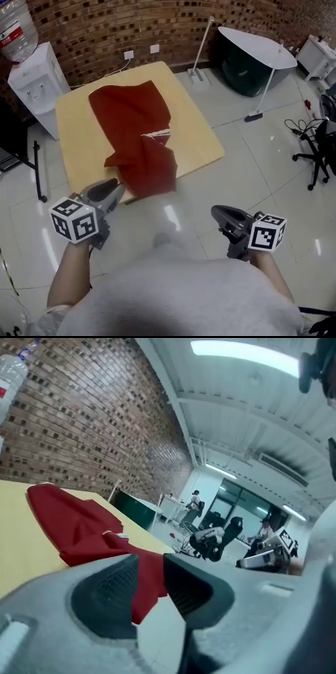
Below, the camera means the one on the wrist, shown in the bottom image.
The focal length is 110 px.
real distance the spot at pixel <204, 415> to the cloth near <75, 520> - 3.1m
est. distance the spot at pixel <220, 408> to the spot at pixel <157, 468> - 1.7m
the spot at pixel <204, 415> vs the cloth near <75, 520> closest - the cloth near <75, 520>
